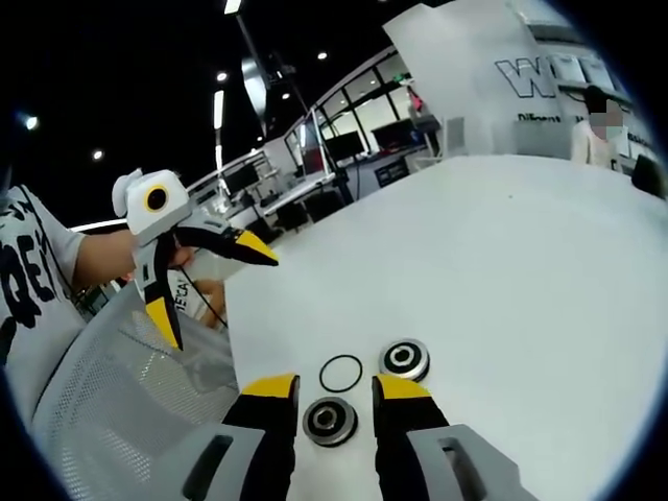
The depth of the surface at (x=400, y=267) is 29.8 cm.
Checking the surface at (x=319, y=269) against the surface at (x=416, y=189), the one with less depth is the surface at (x=319, y=269).
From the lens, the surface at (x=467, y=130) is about 138.8 cm away.
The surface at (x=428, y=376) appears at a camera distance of 15.3 cm.
